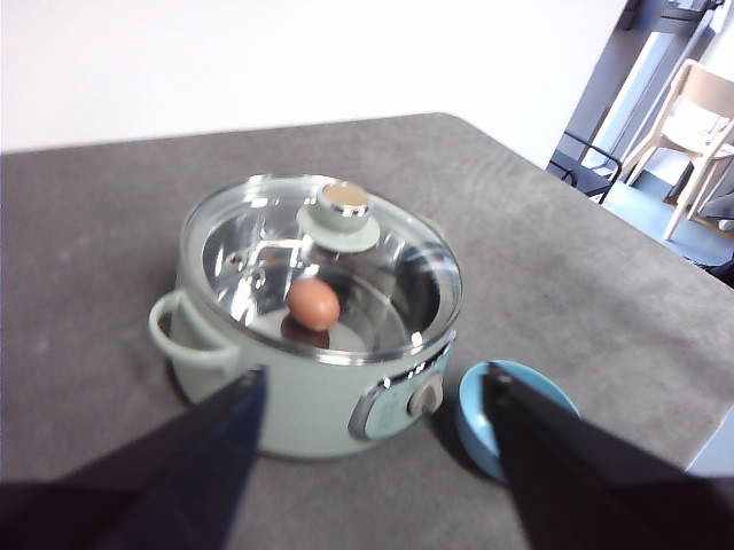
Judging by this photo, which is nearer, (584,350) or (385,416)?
(385,416)

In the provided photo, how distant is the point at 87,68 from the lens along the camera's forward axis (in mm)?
670

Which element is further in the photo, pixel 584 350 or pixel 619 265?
pixel 619 265

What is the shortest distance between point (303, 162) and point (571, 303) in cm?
46.2

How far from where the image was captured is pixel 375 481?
442mm

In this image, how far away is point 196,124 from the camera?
2.692 ft

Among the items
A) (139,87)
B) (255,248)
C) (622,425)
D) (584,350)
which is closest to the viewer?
(255,248)

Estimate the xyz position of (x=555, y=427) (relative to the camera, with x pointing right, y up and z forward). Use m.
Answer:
(0.033, -0.028, 0.095)

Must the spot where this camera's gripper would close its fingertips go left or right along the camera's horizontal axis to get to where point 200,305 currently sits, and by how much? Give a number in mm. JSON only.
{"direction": "left", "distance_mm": 125}

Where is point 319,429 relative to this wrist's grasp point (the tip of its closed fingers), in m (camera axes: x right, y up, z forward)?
(-0.042, -0.089, 0.260)

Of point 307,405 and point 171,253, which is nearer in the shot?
point 307,405

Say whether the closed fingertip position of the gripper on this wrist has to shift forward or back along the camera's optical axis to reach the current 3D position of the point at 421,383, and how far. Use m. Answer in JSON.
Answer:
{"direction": "forward", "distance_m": 0.271}

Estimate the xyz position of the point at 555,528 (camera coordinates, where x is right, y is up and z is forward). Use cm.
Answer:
(3.3, -4.6, 9.5)

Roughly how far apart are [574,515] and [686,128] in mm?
3190

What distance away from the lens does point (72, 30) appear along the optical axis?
631mm

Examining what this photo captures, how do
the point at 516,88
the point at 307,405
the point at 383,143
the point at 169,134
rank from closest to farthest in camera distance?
the point at 307,405
the point at 169,134
the point at 383,143
the point at 516,88

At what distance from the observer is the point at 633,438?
21.93 inches

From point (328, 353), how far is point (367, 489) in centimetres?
15.0

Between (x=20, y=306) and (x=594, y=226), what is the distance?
85.5cm

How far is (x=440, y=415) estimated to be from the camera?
51.5 cm

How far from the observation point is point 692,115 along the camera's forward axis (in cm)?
269.3

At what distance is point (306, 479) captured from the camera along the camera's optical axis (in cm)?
43.0

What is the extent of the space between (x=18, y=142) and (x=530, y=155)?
1.349 metres

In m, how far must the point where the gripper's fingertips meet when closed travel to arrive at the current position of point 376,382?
0.247

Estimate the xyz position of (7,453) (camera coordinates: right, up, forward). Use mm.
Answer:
(-273, -132, 386)

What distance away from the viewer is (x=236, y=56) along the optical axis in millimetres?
790

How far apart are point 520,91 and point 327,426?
1.194 meters
